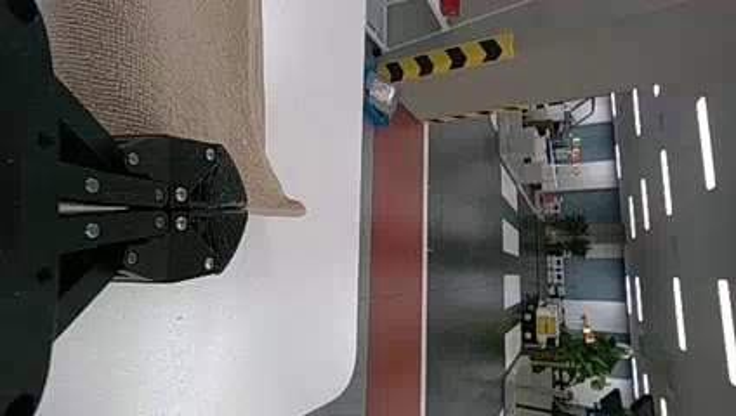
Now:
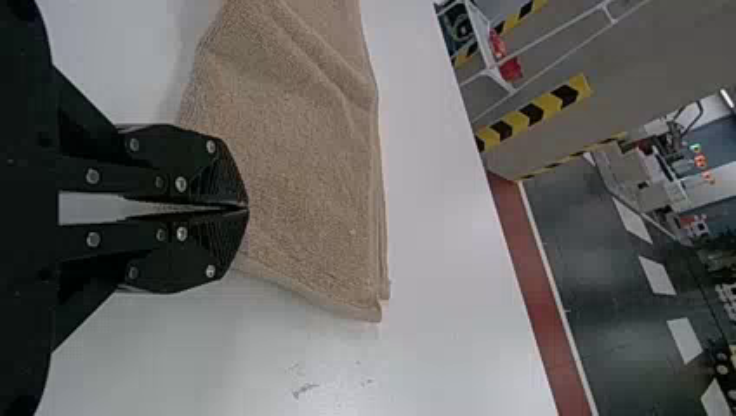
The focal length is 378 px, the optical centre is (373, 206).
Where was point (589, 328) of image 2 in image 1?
[441, 267]
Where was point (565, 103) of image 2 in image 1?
[487, 57]
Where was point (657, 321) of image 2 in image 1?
[496, 273]
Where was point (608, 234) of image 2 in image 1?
[485, 194]
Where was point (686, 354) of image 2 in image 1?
[508, 302]
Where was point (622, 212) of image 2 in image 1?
[503, 179]
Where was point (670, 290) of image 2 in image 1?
[516, 252]
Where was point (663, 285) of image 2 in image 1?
[512, 246]
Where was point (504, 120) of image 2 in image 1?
[428, 55]
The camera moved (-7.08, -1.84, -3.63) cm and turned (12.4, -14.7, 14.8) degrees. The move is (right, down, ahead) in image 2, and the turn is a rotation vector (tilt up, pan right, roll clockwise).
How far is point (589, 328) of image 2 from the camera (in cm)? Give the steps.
Same point in image 1: (441, 267)
Lens distortion: small
Without the rotation = (441, 267) rotated by (-12.4, 14.7, -14.8) degrees = (583, 328)
Shift in x = 583 - 589 = -6 px, too small to triangulate
Depth by eye ≈ 293.7 cm
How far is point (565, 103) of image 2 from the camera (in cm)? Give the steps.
Same point in image 1: (487, 57)
Lens distortion: small
Without the rotation = (487, 57) rotated by (-12.4, 14.7, -14.8) degrees = (556, 98)
Shift in x = 556 - 565 = -9 px, too small to triangulate
Depth by eye ≈ 201.1 cm
